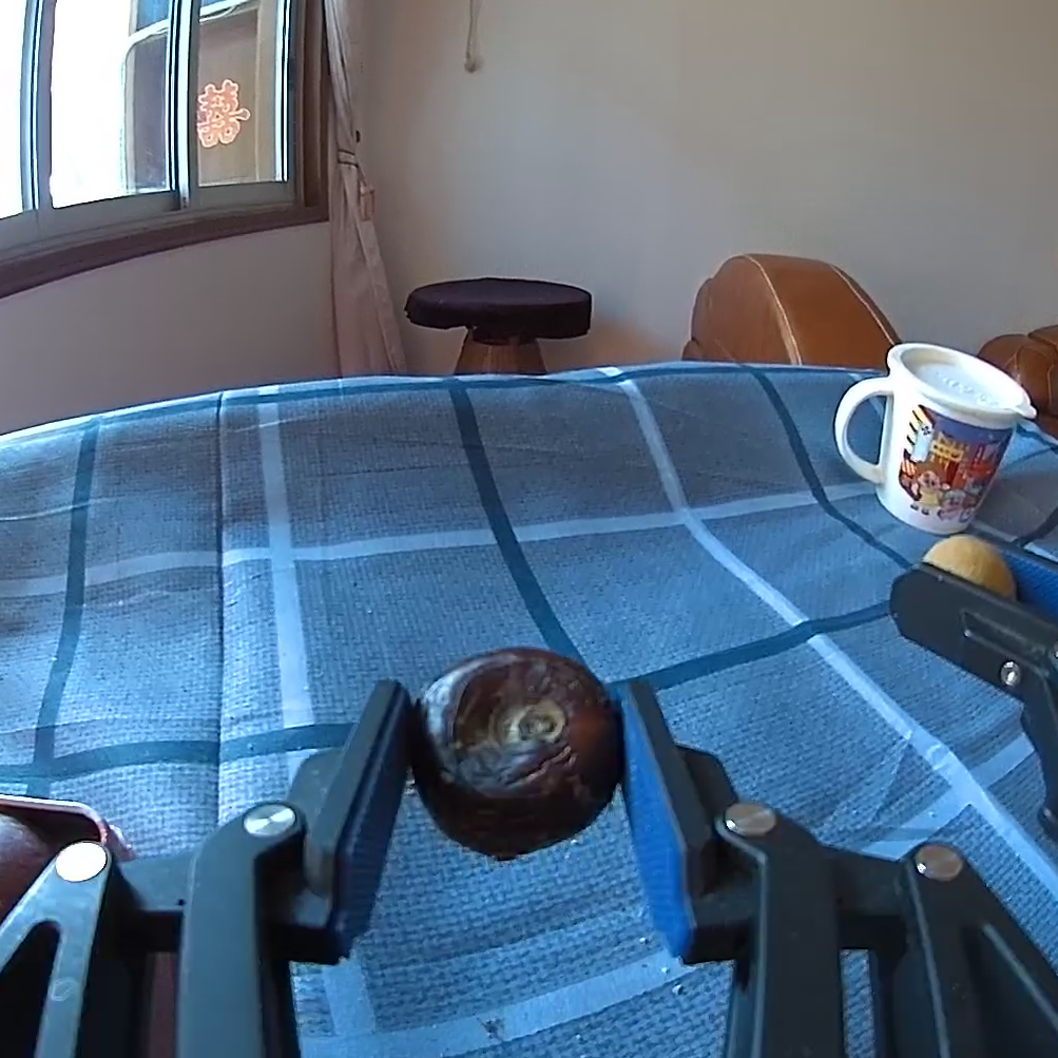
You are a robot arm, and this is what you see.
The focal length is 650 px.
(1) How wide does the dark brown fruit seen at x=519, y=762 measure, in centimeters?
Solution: roughly 3.8 cm
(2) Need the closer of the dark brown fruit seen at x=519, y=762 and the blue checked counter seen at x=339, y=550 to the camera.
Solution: Going with the dark brown fruit.
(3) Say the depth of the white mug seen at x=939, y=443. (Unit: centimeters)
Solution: I'd estimate 31.1 cm.
